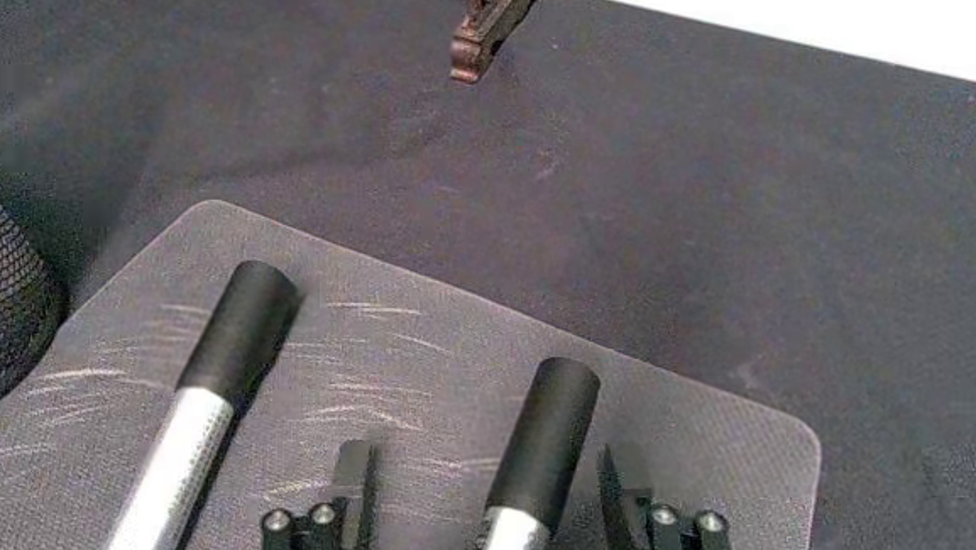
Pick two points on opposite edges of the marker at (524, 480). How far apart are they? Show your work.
Real size: about 1.8 cm
Edges: (498, 472), (566, 493)
Size in the image = sqrt((566 - 498)^2 + (493 - 472)^2) = 71 px
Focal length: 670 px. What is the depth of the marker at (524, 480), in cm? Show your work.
Depth = focal length * real size / size in the image = 670 * 1.8 / 71 = 17.0 cm
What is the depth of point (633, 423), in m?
0.195
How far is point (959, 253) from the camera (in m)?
0.238
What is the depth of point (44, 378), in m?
0.206
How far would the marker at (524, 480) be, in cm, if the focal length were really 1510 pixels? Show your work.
Depth = focal length * real size / size in the image = 1510 * 1.8 / 71 = 38.3 cm
